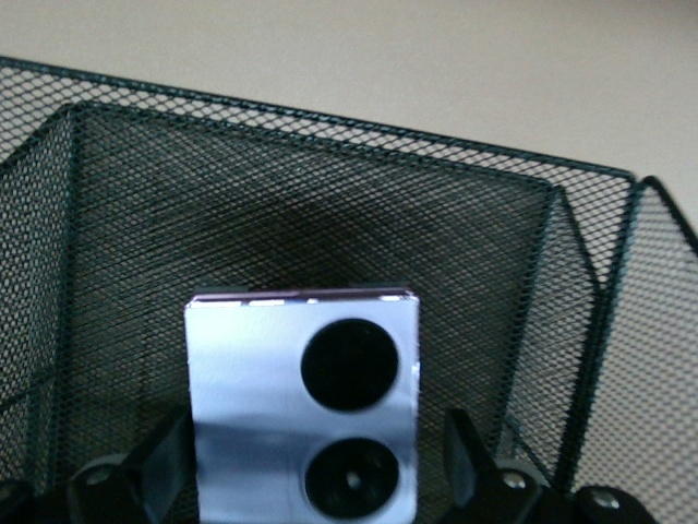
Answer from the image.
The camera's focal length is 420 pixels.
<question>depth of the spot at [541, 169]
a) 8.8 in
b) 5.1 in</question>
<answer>a</answer>
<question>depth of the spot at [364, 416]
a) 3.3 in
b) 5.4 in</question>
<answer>b</answer>
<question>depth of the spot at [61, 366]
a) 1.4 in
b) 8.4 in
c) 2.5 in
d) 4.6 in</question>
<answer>b</answer>
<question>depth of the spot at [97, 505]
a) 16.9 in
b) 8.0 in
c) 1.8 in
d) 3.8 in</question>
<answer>d</answer>
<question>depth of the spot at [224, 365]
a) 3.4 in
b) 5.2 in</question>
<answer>b</answer>
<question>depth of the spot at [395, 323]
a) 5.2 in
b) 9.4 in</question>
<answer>a</answer>
